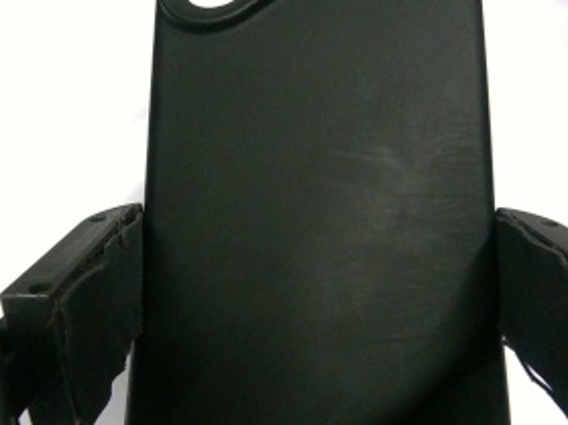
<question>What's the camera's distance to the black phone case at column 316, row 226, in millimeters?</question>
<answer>~83 mm.</answer>
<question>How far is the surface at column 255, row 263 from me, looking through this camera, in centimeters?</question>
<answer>~8.2 cm.</answer>
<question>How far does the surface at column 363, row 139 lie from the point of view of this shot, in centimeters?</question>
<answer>~8.6 cm.</answer>
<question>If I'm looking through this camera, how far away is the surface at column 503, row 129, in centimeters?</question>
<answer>~19.5 cm.</answer>
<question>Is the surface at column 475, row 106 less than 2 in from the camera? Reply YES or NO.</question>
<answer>NO.</answer>
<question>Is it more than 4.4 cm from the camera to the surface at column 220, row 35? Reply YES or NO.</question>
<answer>YES.</answer>
